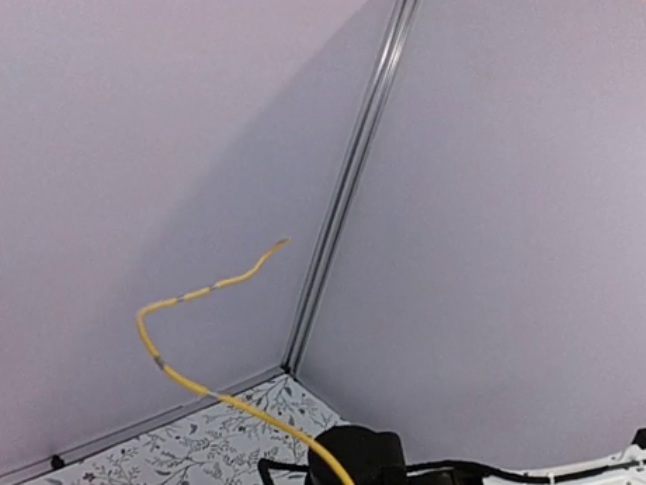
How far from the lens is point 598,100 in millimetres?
635

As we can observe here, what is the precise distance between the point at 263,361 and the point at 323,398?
16.5cm

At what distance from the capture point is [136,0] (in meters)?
0.470

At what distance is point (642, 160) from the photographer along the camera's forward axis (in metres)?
0.604

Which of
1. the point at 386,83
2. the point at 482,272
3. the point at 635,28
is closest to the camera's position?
the point at 635,28

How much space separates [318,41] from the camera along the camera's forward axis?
28.04 inches

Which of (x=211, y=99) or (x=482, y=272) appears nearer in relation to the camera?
(x=211, y=99)

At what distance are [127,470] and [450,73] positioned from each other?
85.5 centimetres

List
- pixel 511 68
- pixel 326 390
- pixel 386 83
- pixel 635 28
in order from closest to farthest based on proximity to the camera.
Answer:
pixel 635 28
pixel 511 68
pixel 386 83
pixel 326 390

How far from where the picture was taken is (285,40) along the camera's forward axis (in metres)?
0.663

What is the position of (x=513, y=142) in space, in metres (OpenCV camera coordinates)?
(0.309, -0.167, 0.732)

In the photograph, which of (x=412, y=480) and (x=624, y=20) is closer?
(x=412, y=480)

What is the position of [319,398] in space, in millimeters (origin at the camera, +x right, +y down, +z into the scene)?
(-11, 355, 1054)

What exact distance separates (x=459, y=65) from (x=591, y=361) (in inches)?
21.69

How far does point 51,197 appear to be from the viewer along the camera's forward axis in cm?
49.9

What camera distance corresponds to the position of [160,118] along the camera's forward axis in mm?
573

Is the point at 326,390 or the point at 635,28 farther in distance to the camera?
the point at 326,390

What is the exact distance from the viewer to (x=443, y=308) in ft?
2.765

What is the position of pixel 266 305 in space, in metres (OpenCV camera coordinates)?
(-0.111, 0.122, 0.925)

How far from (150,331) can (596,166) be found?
74.2cm

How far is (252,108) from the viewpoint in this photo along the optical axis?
68.0 centimetres

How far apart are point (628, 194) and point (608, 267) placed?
0.119 metres

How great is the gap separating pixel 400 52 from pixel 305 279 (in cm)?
49.0
